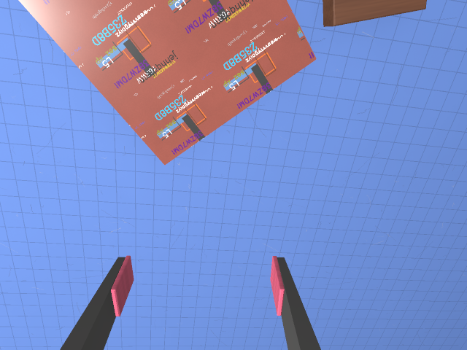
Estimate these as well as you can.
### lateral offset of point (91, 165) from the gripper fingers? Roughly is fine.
105 millimetres left.

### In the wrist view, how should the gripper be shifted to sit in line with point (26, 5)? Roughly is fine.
118 millimetres left, 127 millimetres up.

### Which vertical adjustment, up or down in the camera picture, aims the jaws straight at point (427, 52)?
Up.

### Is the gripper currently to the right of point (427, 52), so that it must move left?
No.

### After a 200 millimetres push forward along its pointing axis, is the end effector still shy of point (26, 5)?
No.

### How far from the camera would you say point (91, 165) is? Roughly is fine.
265 millimetres.

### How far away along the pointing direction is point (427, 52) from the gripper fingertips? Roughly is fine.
146 millimetres.

